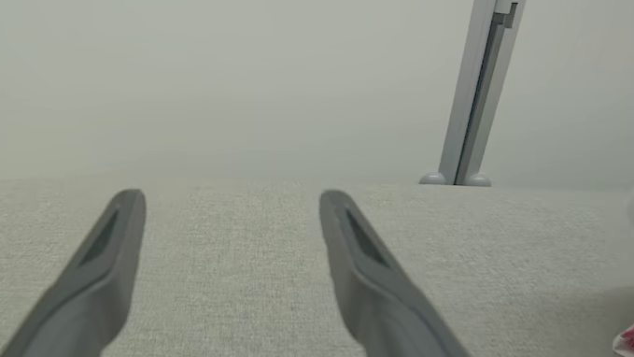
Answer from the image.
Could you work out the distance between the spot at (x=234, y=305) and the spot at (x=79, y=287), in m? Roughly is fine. roughly 0.21 metres
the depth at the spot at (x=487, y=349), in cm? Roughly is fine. Its depth is about 26 centimetres.
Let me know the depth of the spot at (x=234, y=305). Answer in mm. Around 274 millimetres.
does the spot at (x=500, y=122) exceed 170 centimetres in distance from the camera Nope.
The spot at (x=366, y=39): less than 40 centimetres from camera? Nope.
